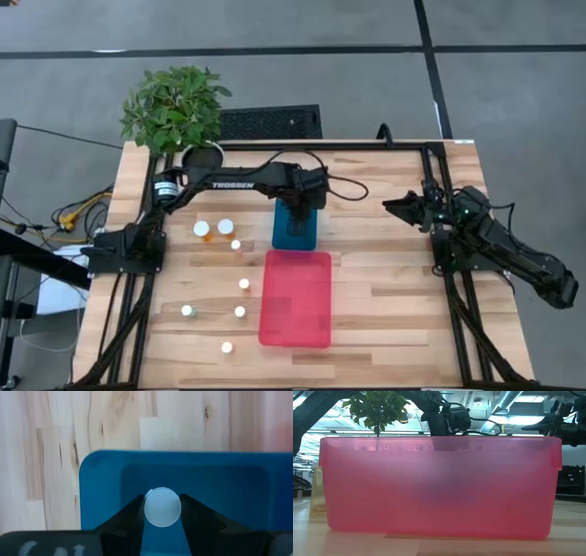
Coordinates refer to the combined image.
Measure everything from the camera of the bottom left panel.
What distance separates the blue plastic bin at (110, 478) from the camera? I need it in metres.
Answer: 0.144 metres.
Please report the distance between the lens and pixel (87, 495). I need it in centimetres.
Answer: 11.7 centimetres.
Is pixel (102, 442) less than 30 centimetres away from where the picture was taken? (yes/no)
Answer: Yes.
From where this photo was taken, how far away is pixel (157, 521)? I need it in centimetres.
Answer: 10.0 centimetres.
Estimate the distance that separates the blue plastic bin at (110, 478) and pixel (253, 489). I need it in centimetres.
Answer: 15.2 centimetres.
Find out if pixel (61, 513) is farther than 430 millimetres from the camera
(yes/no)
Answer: No.
